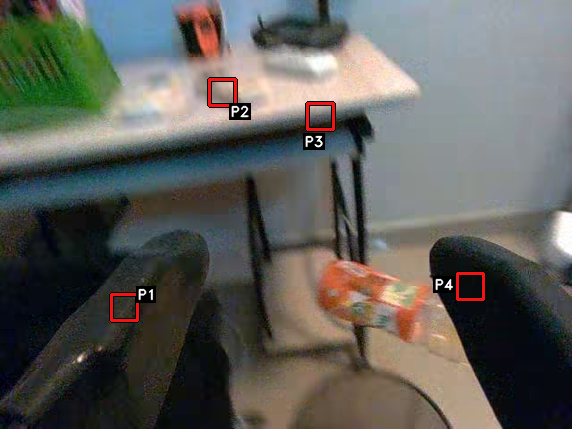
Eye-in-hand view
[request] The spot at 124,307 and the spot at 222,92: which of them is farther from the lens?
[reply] spot at 222,92
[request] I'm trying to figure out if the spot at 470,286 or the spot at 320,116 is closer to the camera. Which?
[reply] spot at 470,286
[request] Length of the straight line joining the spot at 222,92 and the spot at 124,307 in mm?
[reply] 434
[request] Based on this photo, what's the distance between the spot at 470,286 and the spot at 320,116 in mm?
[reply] 361
